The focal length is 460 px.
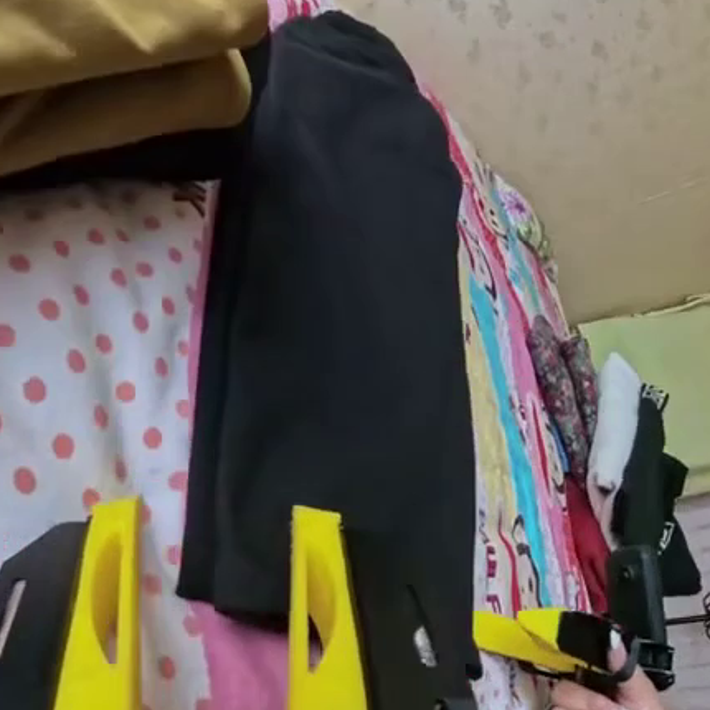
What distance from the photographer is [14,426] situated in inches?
5.76

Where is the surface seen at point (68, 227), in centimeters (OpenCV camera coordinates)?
(-13.9, -7.7, 21.4)

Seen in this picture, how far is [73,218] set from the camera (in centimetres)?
21.9

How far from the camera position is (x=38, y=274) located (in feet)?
0.614

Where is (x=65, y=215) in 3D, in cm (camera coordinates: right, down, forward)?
(-14.2, -8.4, 21.6)

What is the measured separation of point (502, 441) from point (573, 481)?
0.567 meters

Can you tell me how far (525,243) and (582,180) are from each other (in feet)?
2.062

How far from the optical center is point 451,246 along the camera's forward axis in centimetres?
67.9

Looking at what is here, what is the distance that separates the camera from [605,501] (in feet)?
3.189

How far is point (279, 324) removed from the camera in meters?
0.305

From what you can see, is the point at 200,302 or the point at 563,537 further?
the point at 563,537

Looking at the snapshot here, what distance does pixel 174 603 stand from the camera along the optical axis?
16.7 cm

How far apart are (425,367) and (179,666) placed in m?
0.350

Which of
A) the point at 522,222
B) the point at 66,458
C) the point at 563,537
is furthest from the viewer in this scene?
the point at 522,222

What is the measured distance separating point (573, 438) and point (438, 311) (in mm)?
755

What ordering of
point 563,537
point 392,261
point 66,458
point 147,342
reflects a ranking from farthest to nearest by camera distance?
1. point 563,537
2. point 392,261
3. point 147,342
4. point 66,458

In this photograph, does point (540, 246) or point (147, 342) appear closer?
point (147, 342)

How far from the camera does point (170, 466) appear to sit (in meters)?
0.207

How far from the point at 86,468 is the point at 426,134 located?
806mm

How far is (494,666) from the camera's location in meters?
0.382

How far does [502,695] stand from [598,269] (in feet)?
9.686

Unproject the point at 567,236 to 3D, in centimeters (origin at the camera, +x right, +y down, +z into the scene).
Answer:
(119.1, -71.4, 259.6)

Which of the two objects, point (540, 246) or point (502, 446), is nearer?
point (502, 446)
